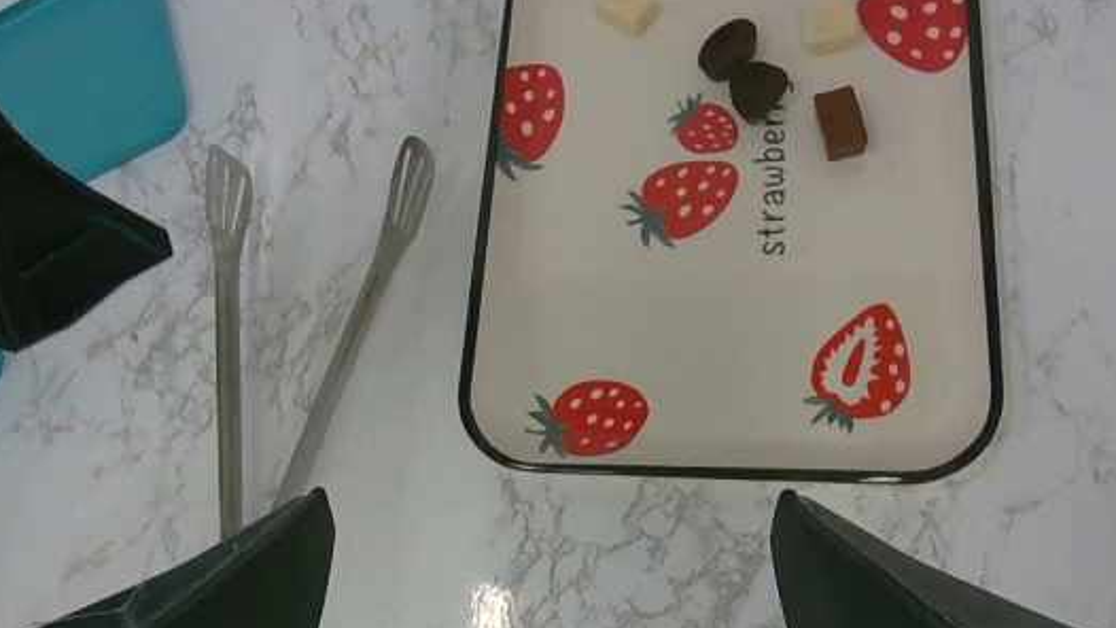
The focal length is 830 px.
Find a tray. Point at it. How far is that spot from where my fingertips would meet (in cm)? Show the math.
Where the fingertips would meet: at (547, 516), depth: about 14.9 cm
Tray: at (733, 378), depth: about 42.4 cm
Ahead = object depth - fingertip depth = 42.4 - 14.9 = 27.5 cm
Right of the fingertips: about 9.1 cm
Down from the fingertips: about -3.2 cm
Distance = sqrt(ahead^2 + right^2 + down^2) = sqrt(27.5^2 + 9.1^2 + (-3.2)^2) = 29.1 cm
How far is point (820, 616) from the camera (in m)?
0.122
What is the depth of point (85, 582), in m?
0.493
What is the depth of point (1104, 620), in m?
0.357
